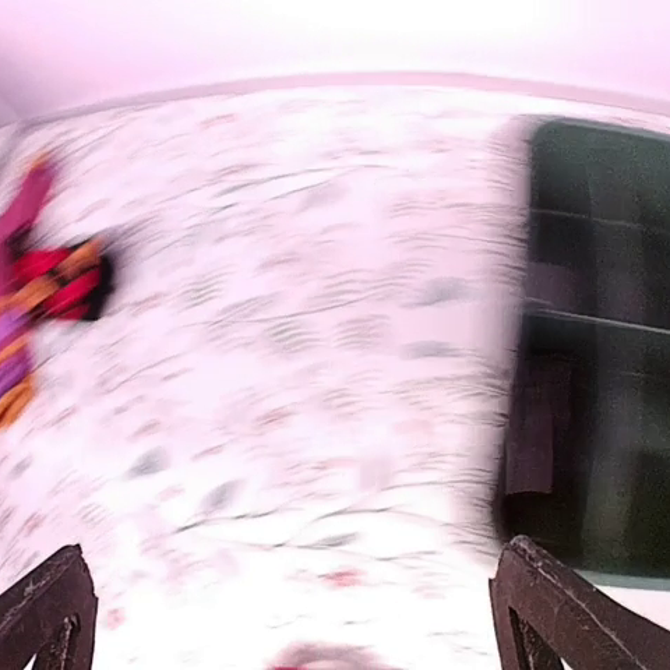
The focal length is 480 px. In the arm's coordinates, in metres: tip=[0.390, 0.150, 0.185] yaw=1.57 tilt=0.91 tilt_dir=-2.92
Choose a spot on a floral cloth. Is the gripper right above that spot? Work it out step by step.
Floral cloth: pixel (263, 445)
Going straight down, the gripper lands at: (383, 548)
Error right in the image ≈ -0.070 m
Error up in the image ≈ 0.067 m
Image right, in the arm's axes = (cos(yaw), sin(yaw)) = (cos(1.57), sin(1.57)) = (0.001, 1.000)
Image up, in the arm's axes = (-sin(yaw), cos(yaw)) = (-1.000, 0.001)
Move = error right × image right + error up × image up = -0.070 × (0.001, 1.000) + 0.067 × (-1.000, 0.001) = (-0.067, -0.070) m
New position = tip + move = (0.390, 0.150) + (-0.067, -0.070) = (0.323, 0.080) m
Distance to move = √((-0.067)² + (-0.070)²) = 0.097 m
Lined up (within 0.02 m)? 0.097 ≥ 0.02, so no
